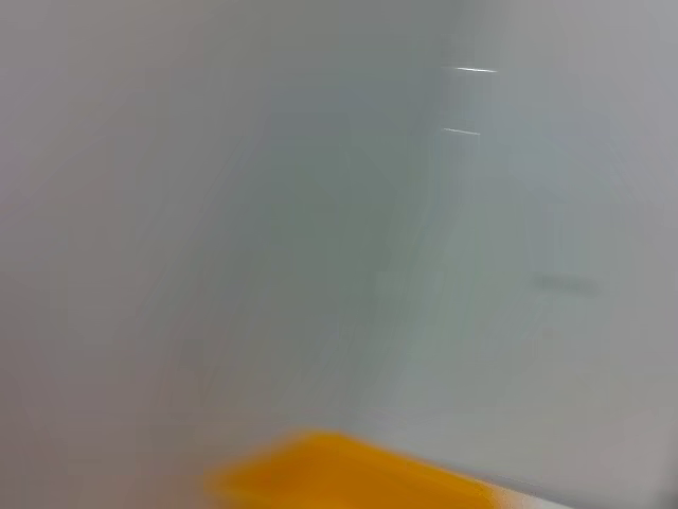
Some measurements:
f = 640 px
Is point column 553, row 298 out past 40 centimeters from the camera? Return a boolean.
True
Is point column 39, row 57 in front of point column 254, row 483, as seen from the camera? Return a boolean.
True
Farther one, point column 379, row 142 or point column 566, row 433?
point column 566, row 433
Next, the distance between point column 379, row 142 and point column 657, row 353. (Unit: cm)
40.8
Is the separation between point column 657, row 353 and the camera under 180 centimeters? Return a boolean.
True
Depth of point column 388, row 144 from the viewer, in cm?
65.4
